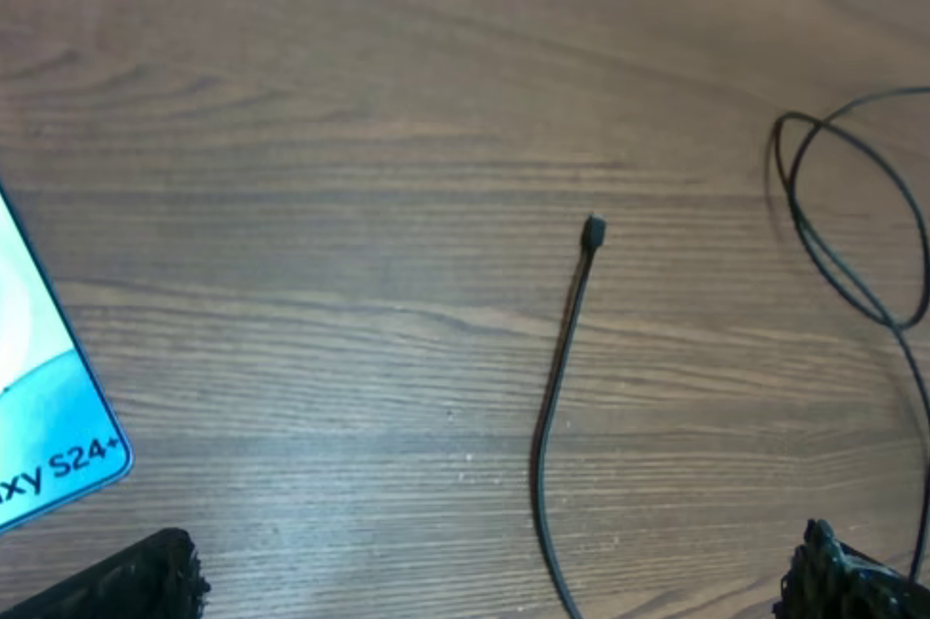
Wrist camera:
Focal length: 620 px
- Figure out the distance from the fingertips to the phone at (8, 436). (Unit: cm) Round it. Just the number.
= 24
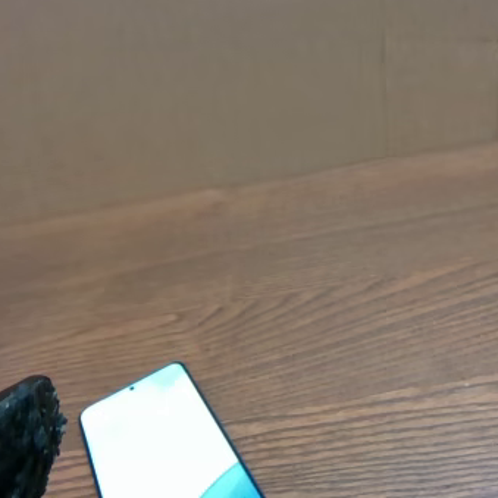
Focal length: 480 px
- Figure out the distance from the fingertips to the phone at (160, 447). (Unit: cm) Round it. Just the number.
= 22
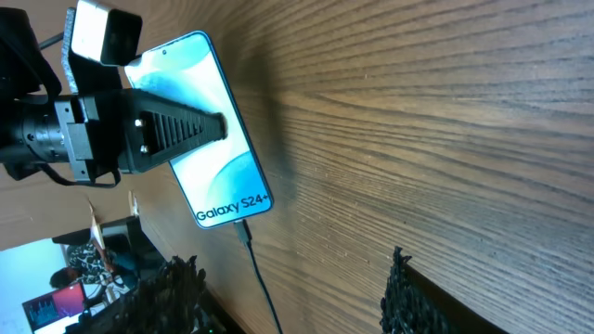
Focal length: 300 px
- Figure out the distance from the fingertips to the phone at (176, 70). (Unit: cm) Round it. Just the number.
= 20
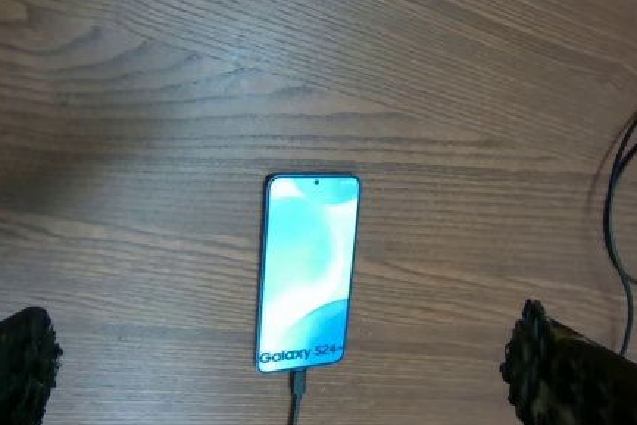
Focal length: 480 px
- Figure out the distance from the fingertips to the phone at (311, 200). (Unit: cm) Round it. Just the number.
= 26
